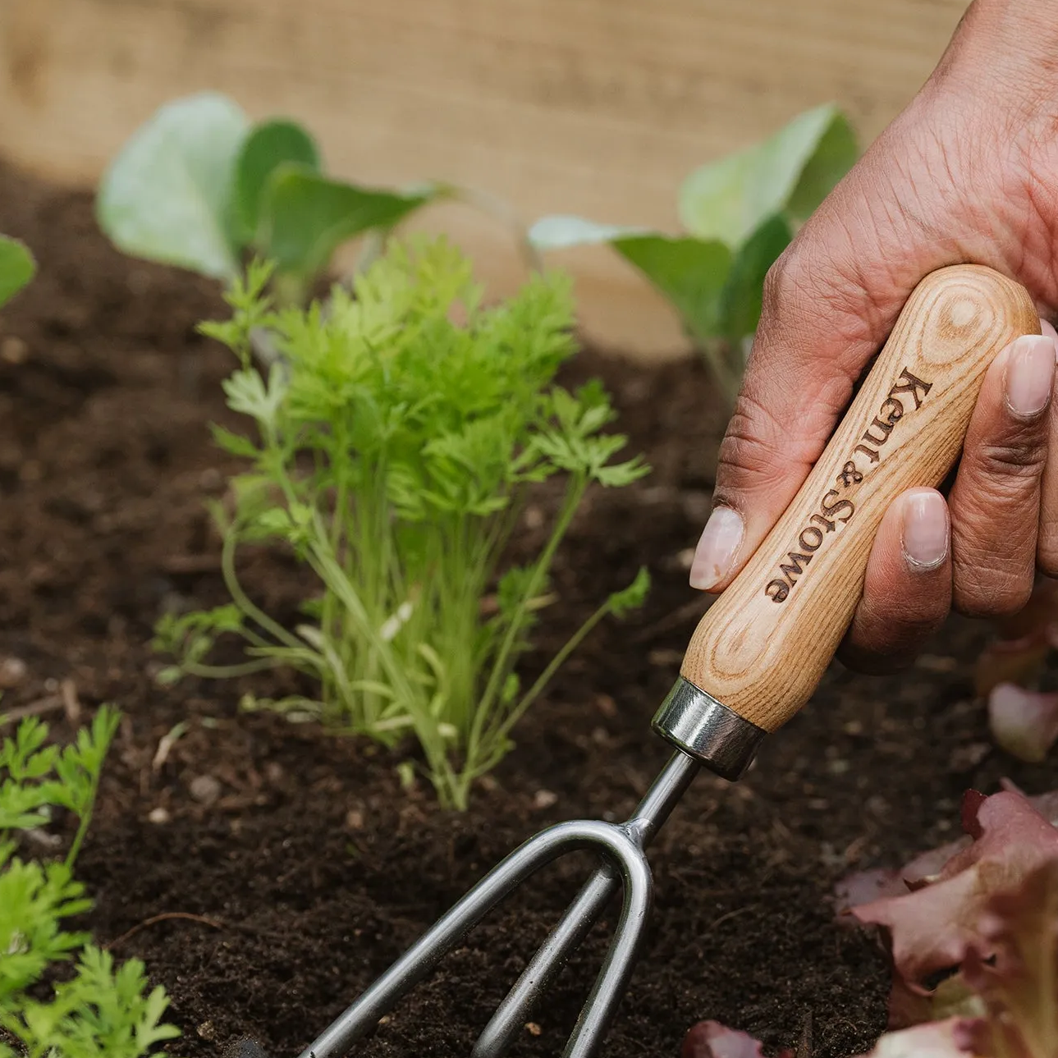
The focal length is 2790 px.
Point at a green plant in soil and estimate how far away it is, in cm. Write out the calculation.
Location: (412, 499)
Endpoints: (427, 242), (437, 791)
Span in pixels = sqrt((437 - 427)^2 + (791 - 242)^2) = 549 px
Physical span: about 13.2 cm
Distance from the camera = focal length * physical span / span in pixels = 2790 * 13.2 / 549 = 67.1 cm
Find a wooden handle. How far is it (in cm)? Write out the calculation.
Location: (854, 497)
Endpoints: (726, 703), (995, 276)
Span in pixels = sqrt((995 - 726)^2 + (703 - 276)^2) = 505 px
Physical span: about 11.0 cm
Distance from the camera = focal length * physical span / span in pixels = 2790 * 11.0 / 505 = 60.8 cm
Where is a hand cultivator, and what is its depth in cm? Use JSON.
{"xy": [743, 657], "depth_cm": 59.6}
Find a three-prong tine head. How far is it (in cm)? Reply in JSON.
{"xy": [551, 951], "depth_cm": 58.6}
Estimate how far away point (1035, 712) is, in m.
0.70
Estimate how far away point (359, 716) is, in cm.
71.2
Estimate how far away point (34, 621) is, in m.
0.76
